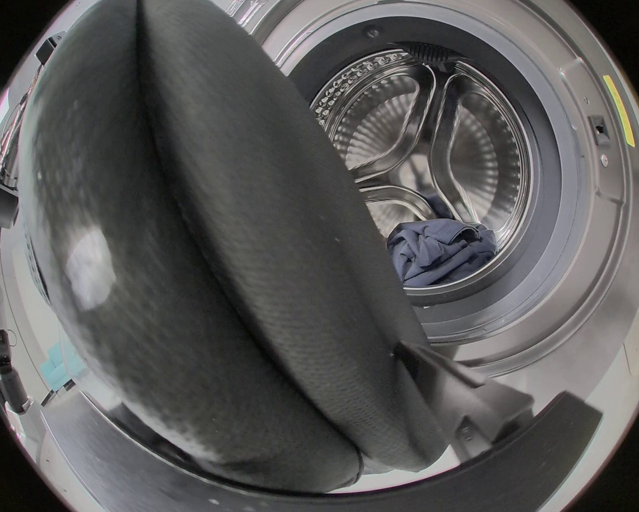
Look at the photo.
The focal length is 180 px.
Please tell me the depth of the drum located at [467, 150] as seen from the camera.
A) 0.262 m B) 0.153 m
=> A
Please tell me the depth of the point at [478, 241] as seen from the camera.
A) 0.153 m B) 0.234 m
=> B
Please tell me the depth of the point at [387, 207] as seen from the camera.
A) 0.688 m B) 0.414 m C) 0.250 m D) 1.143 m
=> B
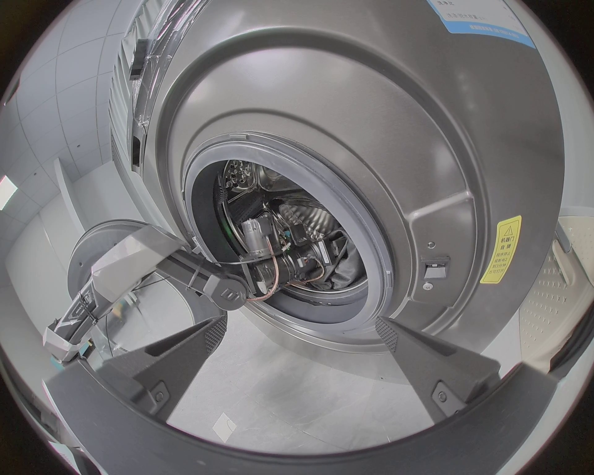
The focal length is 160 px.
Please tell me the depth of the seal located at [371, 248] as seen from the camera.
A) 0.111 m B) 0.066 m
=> A
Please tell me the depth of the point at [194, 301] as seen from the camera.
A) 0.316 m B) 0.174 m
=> A
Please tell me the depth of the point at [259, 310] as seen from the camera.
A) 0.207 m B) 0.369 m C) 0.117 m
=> B
